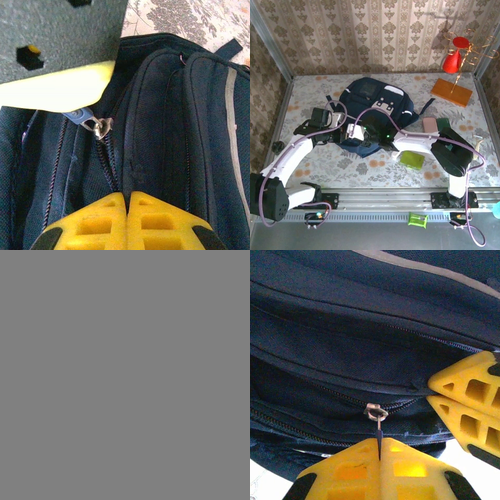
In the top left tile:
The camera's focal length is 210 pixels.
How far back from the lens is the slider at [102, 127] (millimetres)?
103
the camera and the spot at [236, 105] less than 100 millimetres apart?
No
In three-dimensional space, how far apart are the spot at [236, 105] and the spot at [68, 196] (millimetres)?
170
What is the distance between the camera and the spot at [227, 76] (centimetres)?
20
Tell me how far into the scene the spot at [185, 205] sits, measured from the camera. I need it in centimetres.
10
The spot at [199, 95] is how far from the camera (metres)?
0.15
